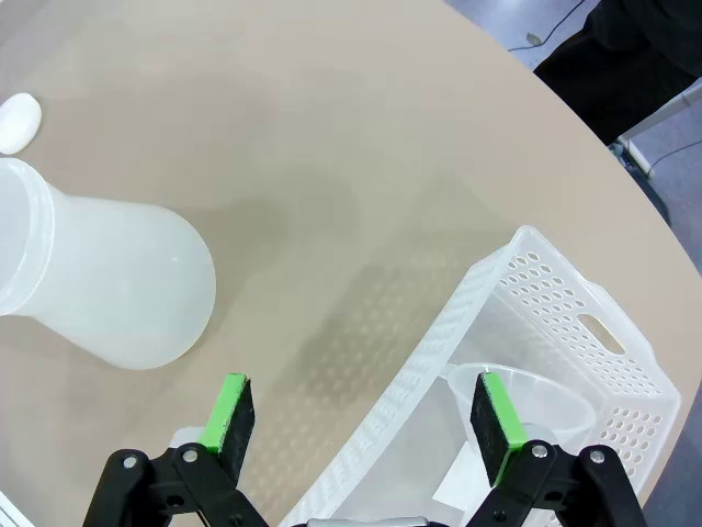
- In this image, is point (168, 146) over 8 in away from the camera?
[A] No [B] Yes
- B
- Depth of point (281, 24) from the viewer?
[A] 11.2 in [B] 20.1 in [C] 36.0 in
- A
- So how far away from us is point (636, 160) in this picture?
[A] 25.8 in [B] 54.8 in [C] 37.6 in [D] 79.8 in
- B
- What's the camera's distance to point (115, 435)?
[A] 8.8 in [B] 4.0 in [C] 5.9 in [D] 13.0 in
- A
